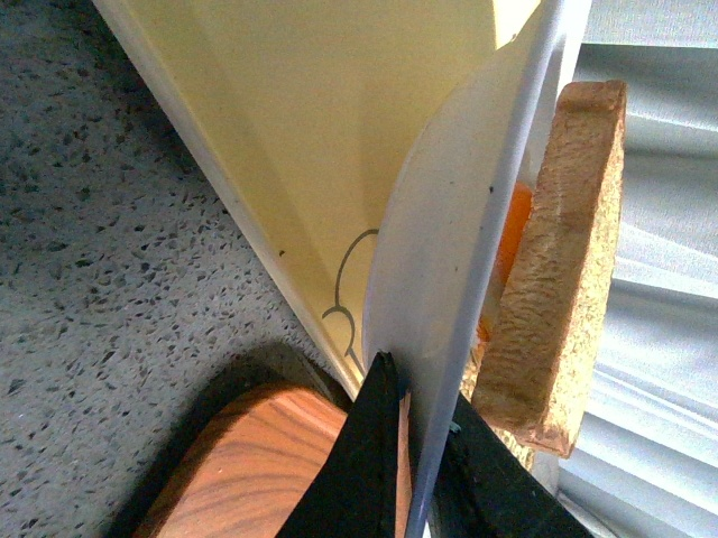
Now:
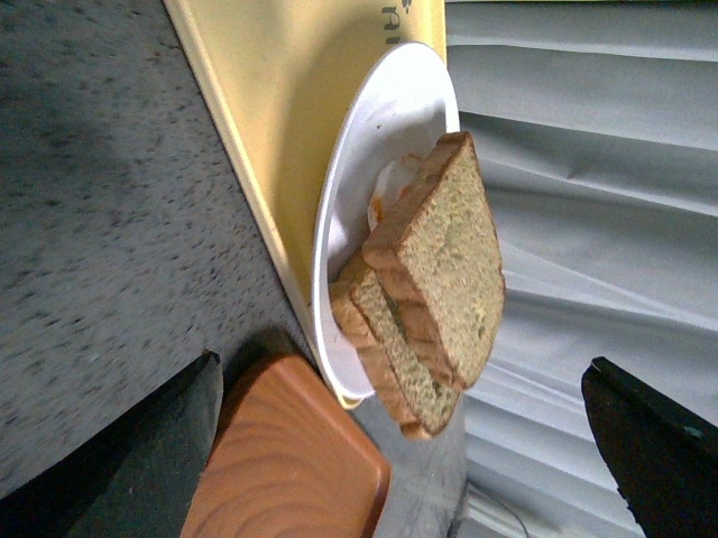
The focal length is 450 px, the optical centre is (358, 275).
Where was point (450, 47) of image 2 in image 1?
out of view
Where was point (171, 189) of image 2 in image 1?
[30, 131]
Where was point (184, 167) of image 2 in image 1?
[59, 92]
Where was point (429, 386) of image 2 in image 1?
hidden
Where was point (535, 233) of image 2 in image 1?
[666, 209]
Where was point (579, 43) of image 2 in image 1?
out of view
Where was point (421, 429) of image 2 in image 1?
hidden
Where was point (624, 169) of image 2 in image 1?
out of view
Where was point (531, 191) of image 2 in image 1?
[662, 151]
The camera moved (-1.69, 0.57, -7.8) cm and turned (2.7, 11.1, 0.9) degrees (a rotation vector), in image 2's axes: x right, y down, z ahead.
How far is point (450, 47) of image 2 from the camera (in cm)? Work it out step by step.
In image 1: out of view, so can't triangulate
Estimated depth ≈ 37.3 cm
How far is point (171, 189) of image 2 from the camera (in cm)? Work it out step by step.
In image 1: (30, 131)
Lens distortion: small
Corrected for the turn = (30, 131) rotated by (-2.7, -11.1, -0.9) degrees = (-123, 136)
Shift in x = -123 − 171 = -294 px
Pixels from centre = -123 − 358 = -481 px
Depth = (focal length × move right − pixels from centre × move ahead) / shift = (450 × (-1.69) − (-481) × (-7.8)) / (-294) = (-760.5 − 3751.8) / (-294) = -4512.3 / (-294) = 15.3 cm
